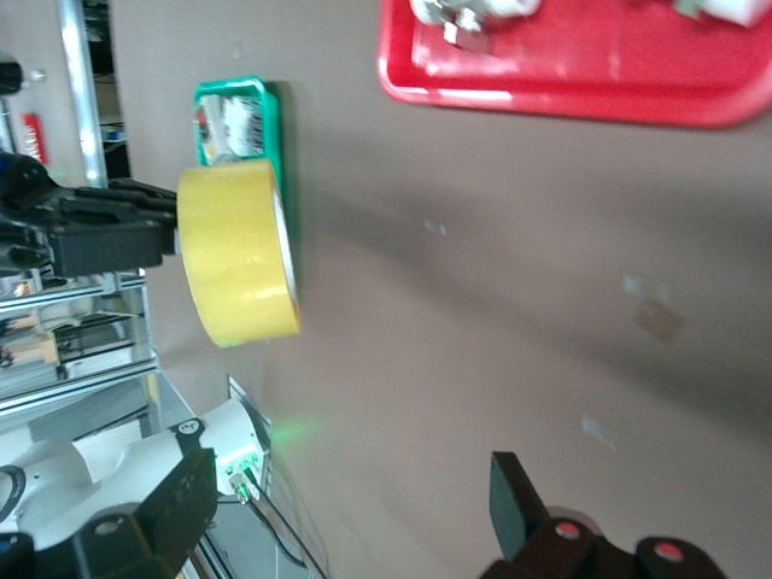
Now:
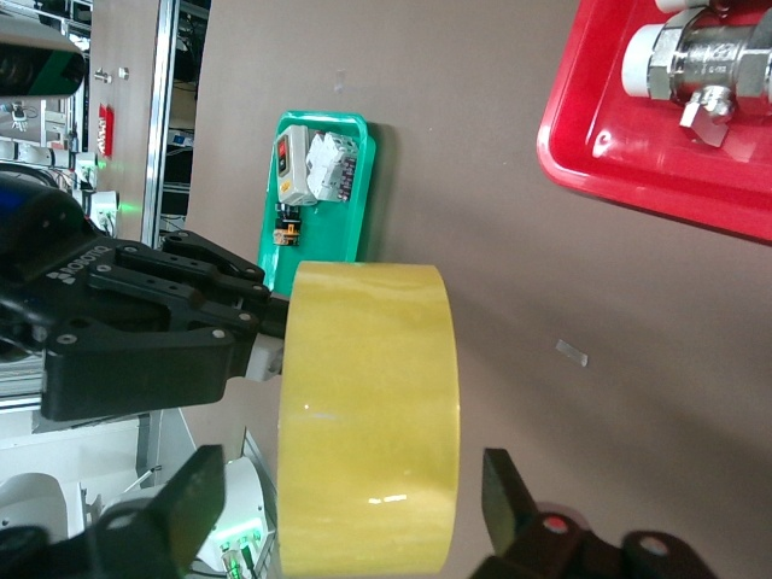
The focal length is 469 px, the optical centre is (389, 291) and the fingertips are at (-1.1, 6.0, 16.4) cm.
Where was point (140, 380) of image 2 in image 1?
[107, 249]
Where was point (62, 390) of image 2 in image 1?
[63, 258]
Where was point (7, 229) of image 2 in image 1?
[4, 179]
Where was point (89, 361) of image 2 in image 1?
[76, 239]
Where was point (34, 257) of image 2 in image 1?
[24, 196]
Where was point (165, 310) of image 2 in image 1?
[116, 218]
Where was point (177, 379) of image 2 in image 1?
[130, 250]
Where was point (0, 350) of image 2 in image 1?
[18, 257]
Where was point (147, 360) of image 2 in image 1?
[109, 238]
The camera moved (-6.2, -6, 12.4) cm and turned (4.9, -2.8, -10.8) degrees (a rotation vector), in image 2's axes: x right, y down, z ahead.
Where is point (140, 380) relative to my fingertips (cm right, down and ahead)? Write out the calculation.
Same point in image 1: (107, 249)
Lens distortion: small
Corrected for the turn = (107, 249) rotated by (-4.9, 2.8, 10.8) degrees = (148, 241)
Parallax in y = 241 - 380 = -139 px
Pixels from centre = 241 - 291 = -50 px
Depth = (focal length * move down - pixels from centre * move ahead) / parallax = (469 * (-6) - (-50) * 12.4) / (-139) = (-2814 - (-620)) / (-139) = -2194 / (-139) = 15.8 cm
Right of the camera = (x - centre x) * depth / focal length = (140 - 389) * 15.8 / 469 = -8.4 cm
Down from the camera = (y - centre y) * depth / focal length = (380 - 291) * 15.8 / 469 = 3.0 cm
Offset = (right, down, depth) - fingertips = (-8.4, 3.0, 15.8) - (-1.1, 6.0, 16.4) = (-7.3, -3.0, -0.6) cm
Is that point where the fingertips would close? no
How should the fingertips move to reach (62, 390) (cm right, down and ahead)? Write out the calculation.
Same point in image 1: (63, 258)
Lens distortion: small
Corrected for the turn = (63, 258) rotated by (-4.9, 2.8, 10.8) degrees = (106, 242)
Parallax in y = 242 - 390 = -148 px
Pixels from centre = 242 - 291 = -49 px
Depth = (focal length * move down - pixels from centre * move ahead) / parallax = (469 * (-6) - (-49) * 12.4) / (-148) = (-2814 - (-607.6)) / (-148) = -2206.4 / (-148) = 14.9 cm
Right of the camera = (x - centre x) * depth / focal length = (62 - 389) * 14.9 / 469 = -10.4 cm
Down from the camera = (y - centre y) * depth / focal length = (390 - 291) * 14.9 / 469 = 3.1 cm
Offset = (right, down, depth) - fingertips = (-10.4, 3.1, 14.9) - (-1.1, 6.0, 16.4) = (-9.3, -2.9, -1.5) cm
Is that point where the fingertips would close? no
